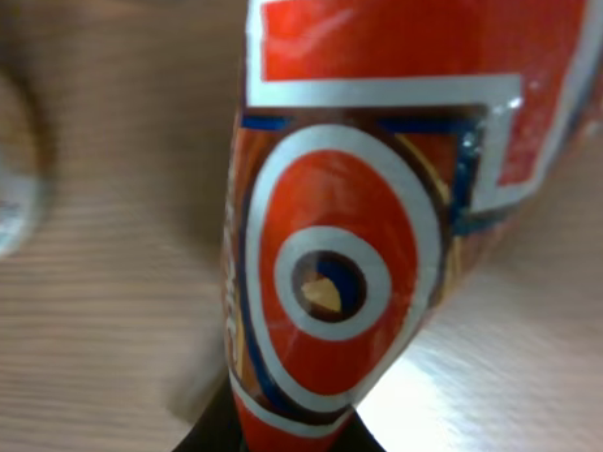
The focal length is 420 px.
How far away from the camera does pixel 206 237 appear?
12.2 cm

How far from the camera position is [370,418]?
12.6cm

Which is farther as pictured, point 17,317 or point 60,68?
point 17,317

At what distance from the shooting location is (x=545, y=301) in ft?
0.365

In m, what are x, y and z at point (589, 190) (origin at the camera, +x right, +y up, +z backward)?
(0.068, 0.008, -0.105)

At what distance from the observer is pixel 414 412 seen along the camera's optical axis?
12.3 cm

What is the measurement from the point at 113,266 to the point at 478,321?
10.7 centimetres

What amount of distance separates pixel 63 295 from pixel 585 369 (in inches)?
6.07

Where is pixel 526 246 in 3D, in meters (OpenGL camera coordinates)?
(0.056, -0.005, -0.109)

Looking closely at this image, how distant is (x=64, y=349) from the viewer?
0.456 feet

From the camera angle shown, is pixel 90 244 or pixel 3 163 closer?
pixel 3 163

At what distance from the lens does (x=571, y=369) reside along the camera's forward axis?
11.4cm

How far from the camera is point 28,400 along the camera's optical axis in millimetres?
146

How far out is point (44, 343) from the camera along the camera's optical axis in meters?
0.140

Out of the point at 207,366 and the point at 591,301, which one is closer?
the point at 591,301

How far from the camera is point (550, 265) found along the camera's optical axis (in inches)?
4.31

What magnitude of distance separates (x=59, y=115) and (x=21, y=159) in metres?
0.017

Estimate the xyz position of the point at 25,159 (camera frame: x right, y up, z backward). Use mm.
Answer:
(-80, 19, -117)

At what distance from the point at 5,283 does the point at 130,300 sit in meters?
0.048

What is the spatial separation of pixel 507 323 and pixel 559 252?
0.022 metres
